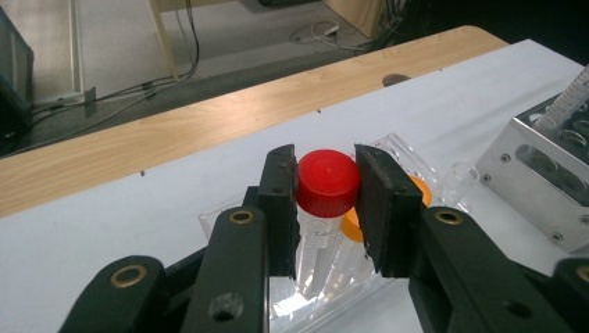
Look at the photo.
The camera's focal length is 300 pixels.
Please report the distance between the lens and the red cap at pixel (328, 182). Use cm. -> In camera coordinates, the red cap at pixel (328, 182) has a depth of 9.7 cm.
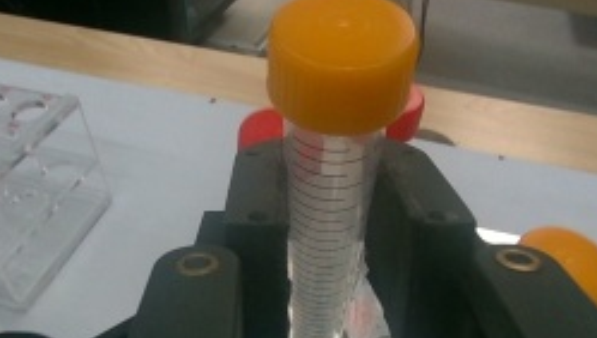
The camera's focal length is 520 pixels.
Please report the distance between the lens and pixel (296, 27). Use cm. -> In camera coordinates, pixel (296, 27) has a depth of 6.7 cm.
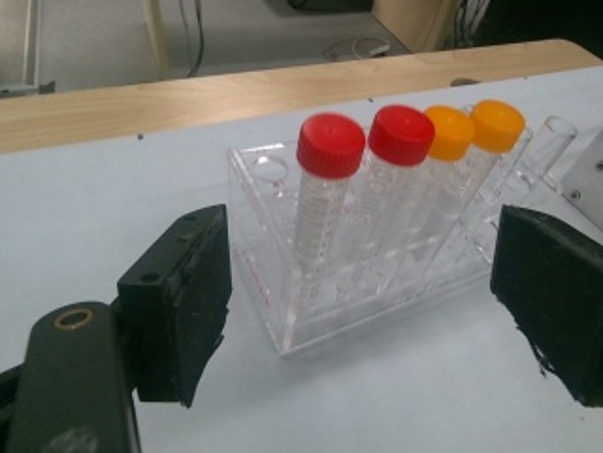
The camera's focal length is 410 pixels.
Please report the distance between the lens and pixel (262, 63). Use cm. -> In camera coordinates, pixel (262, 63) has a depth of 178.4 cm.
